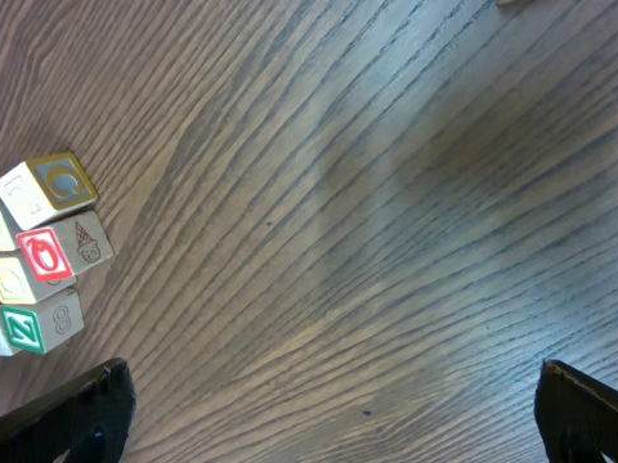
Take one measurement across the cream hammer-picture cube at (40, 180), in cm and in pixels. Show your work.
True span ~ 3.2 cm
Edges: (30, 160), (58, 216)
Span in pixels = sqrt((58 - 30)**2 + (216 - 160)**2) = 63 px
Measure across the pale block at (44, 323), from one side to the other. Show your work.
True span ~ 3.0 cm
Edges: (39, 302), (50, 348)
Span in pixels = sqrt((50 - 39)**2 + (348 - 302)**2) = 47 px
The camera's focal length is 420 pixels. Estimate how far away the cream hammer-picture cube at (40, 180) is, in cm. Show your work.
Distance = focal length * true span / span in pixels = 420 * 3.2 / 63 = 21.3 cm
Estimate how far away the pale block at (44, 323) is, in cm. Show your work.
Distance = focal length * true span / span in pixels = 420 * 3.0 / 47 = 26.8 cm
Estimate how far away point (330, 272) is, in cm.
21.3
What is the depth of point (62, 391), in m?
0.07
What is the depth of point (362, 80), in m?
0.18
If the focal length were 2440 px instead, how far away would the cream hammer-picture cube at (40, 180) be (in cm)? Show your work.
Distance = focal length * true span / span in pixels = 2440 * 3.2 / 63 = 123.9 cm
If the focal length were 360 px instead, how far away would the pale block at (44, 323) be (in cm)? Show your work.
Distance = focal length * true span / span in pixels = 360 * 3.0 / 47 = 23.0 cm
